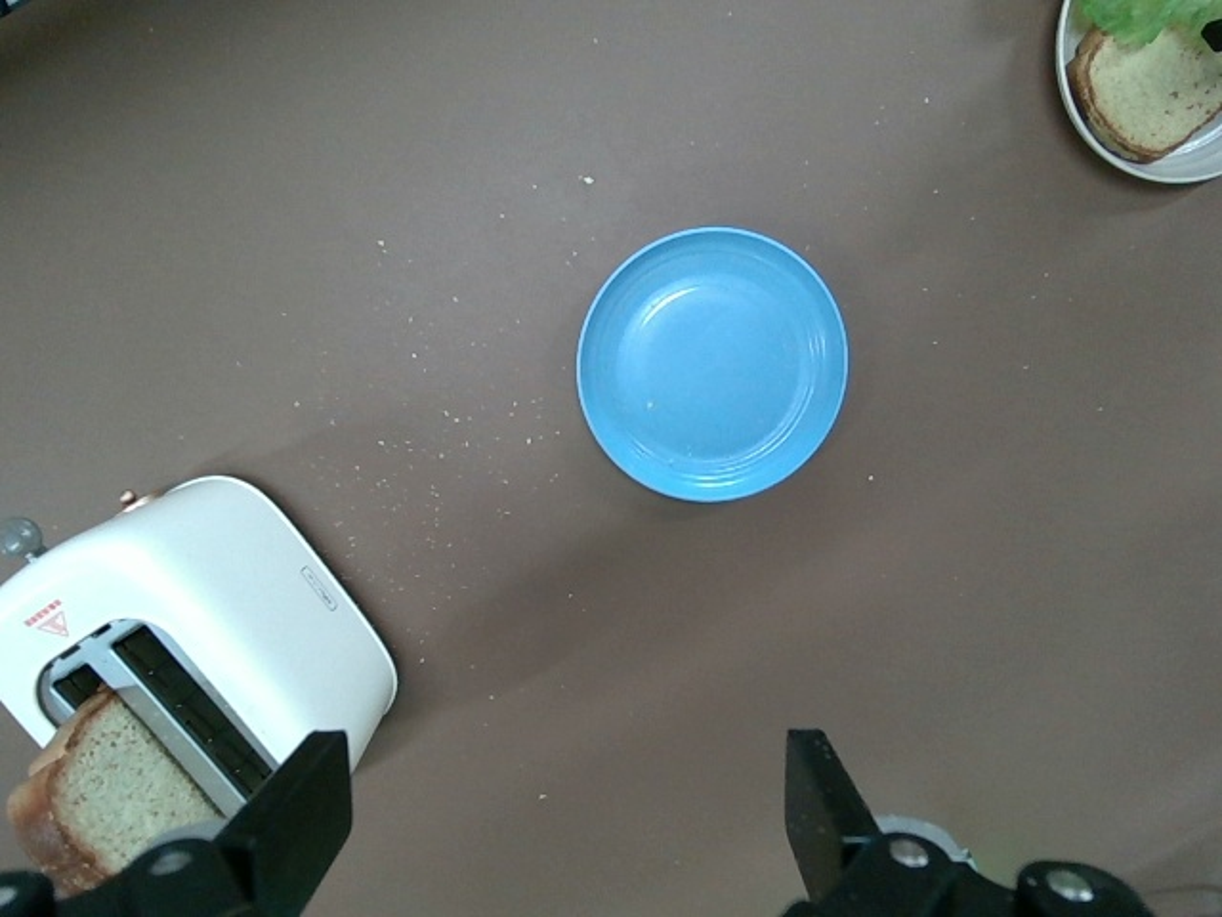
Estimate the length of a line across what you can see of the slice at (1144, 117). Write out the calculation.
Real span ~ 7.7 cm
Opposite edges: (1144, 46), (1144, 161)
Span in the image = 161 - 46 = 115 px
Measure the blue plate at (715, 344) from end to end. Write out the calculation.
Real span ~ 19.7 cm
Opposite edges: (712, 228), (712, 501)
Span in the image = 501 - 228 = 273 px
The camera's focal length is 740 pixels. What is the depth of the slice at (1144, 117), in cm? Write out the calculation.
Distance from the camera = focal length * real span / span in the image = 740 * 7.7 / 115 = 49.5 cm
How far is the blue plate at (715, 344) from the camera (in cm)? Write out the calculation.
Distance from the camera = focal length * real span / span in the image = 740 * 19.7 / 273 = 53.4 cm
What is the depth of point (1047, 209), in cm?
54.8
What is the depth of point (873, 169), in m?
0.536
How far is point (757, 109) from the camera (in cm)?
52.4
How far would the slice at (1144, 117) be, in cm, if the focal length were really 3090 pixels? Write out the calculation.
Distance from the camera = focal length * real span / span in the image = 3090 * 7.7 / 115 = 206.9 cm
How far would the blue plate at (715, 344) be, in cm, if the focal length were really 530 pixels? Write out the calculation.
Distance from the camera = focal length * real span / span in the image = 530 * 19.7 / 273 = 38.2 cm
